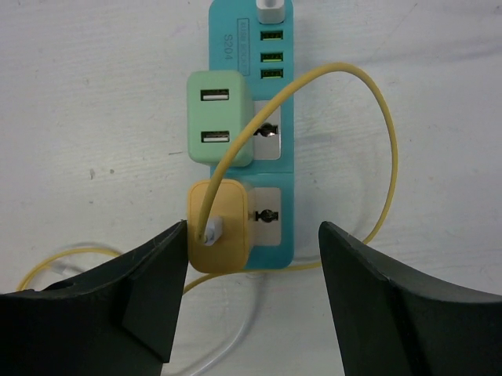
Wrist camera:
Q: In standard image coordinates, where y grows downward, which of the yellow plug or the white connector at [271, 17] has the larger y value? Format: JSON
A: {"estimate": "the yellow plug"}
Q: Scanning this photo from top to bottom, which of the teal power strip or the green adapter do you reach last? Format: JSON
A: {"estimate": "the green adapter"}
